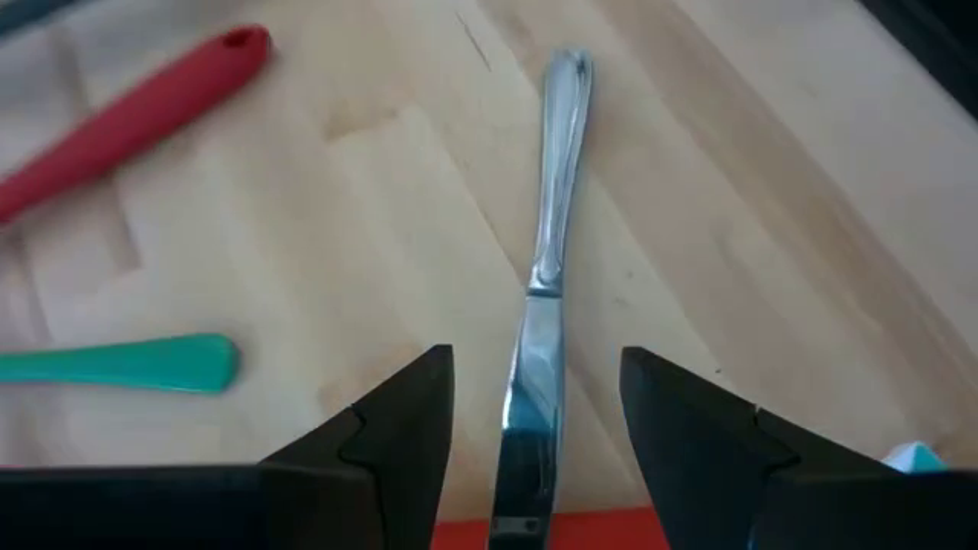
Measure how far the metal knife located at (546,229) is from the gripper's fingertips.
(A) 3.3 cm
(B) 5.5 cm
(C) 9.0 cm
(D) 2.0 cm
(C) 9.0 cm
